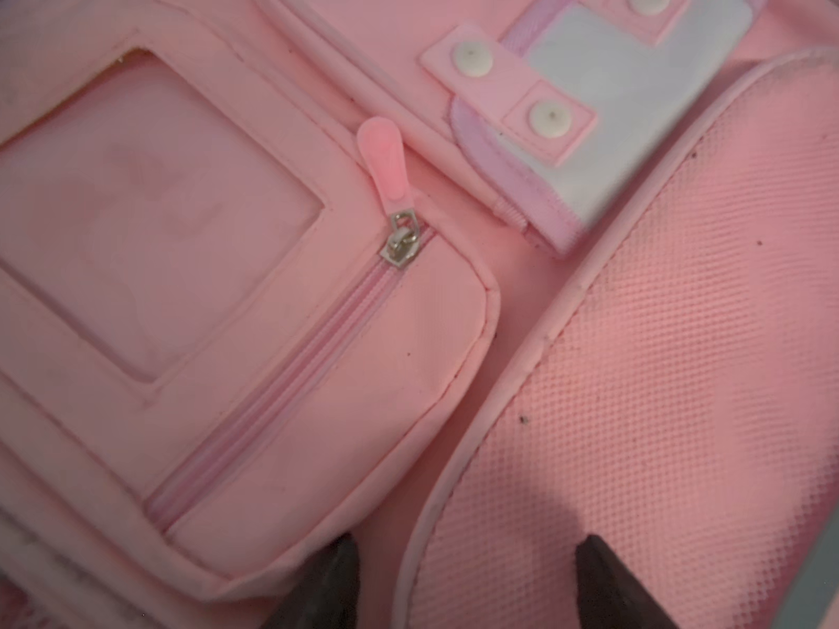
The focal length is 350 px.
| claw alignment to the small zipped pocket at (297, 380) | left: 4.4cm and up: 3.2cm |
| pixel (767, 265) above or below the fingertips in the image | above |
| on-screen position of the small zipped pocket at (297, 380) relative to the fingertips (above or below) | above |
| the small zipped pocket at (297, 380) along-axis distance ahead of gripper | 1.5cm |
